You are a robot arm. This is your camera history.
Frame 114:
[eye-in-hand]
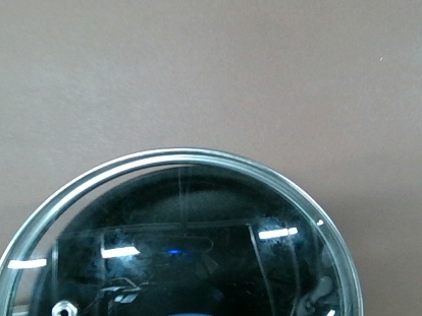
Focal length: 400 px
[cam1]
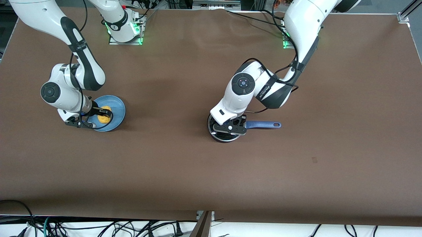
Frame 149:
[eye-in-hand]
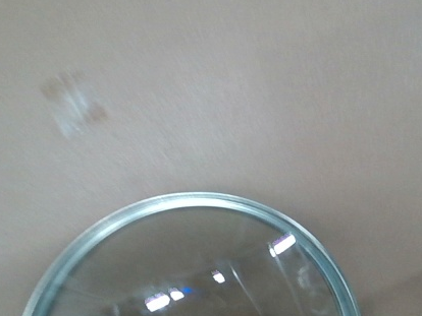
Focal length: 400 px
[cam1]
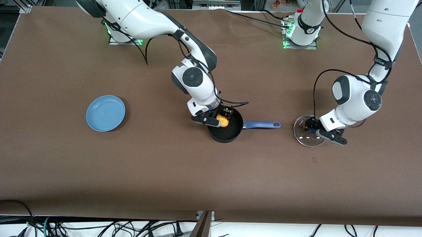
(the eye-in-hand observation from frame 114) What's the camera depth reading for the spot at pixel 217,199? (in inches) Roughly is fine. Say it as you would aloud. seven inches
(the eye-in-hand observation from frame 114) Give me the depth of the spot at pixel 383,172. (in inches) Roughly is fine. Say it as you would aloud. eleven inches
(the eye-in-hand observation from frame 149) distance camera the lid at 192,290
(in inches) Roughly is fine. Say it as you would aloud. eight inches
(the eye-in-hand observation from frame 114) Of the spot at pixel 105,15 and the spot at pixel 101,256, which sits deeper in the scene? the spot at pixel 105,15
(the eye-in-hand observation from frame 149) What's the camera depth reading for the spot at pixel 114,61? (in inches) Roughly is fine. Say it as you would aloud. eight inches
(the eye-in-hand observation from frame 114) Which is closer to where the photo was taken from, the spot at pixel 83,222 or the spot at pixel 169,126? the spot at pixel 83,222
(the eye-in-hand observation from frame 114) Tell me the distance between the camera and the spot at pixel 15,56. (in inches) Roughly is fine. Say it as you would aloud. eleven inches
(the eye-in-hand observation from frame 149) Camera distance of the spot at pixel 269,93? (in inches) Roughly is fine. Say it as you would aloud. eight inches
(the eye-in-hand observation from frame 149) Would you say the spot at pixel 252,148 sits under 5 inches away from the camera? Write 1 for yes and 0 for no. 0
